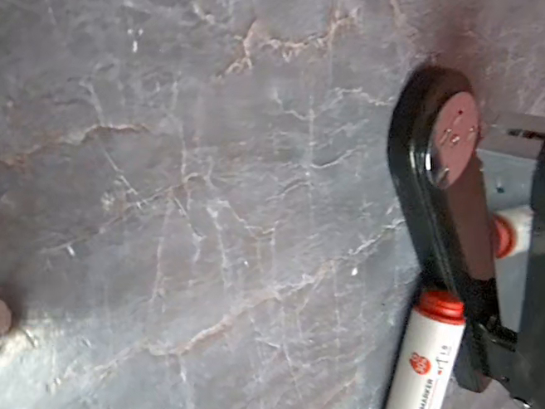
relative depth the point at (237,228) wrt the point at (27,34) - 5.7cm.
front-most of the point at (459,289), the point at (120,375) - The point at (120,375).
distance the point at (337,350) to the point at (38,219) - 12.7cm.
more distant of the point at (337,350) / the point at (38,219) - The point at (337,350).
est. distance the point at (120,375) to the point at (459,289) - 14.6cm.
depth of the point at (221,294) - 15.0cm.
